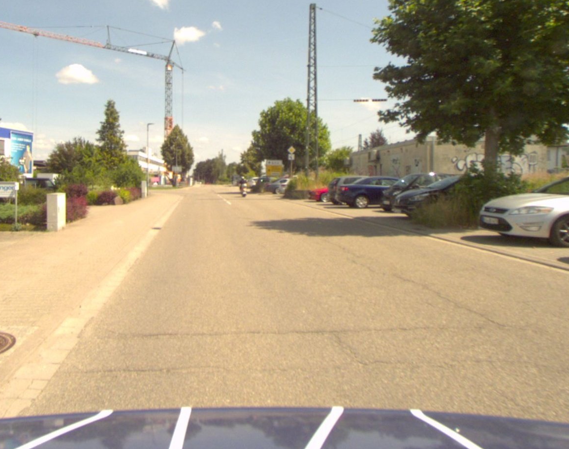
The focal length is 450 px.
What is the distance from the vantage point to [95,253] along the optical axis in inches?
366

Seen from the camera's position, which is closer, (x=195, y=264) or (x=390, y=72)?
(x=195, y=264)

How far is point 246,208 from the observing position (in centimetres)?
2287

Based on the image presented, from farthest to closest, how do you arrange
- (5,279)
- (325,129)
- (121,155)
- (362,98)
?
(325,129) > (121,155) > (362,98) > (5,279)

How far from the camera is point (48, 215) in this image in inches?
470

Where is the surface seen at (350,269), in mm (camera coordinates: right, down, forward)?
(1036, 759, 8381)

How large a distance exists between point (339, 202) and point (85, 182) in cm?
1962

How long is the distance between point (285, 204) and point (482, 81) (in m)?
14.9

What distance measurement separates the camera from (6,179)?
15.0 metres

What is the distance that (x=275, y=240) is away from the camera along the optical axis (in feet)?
38.7

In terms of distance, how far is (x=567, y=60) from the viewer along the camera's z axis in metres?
12.3

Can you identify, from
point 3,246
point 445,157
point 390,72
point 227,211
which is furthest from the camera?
point 445,157

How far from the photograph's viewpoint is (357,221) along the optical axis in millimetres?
16463

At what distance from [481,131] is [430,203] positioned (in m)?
2.40

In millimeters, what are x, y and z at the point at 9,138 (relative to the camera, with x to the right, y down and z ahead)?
(-23667, -7259, 33976)

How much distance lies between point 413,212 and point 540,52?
5.01 metres

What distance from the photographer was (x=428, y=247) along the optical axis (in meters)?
11.1

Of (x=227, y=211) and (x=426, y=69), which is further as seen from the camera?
(x=227, y=211)

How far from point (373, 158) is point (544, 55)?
2148 cm

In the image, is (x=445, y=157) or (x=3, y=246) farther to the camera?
(x=445, y=157)

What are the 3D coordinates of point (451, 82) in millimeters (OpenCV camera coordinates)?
(4269, -3861, 13015)

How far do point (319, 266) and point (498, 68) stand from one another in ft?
22.1

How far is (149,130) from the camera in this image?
123 feet
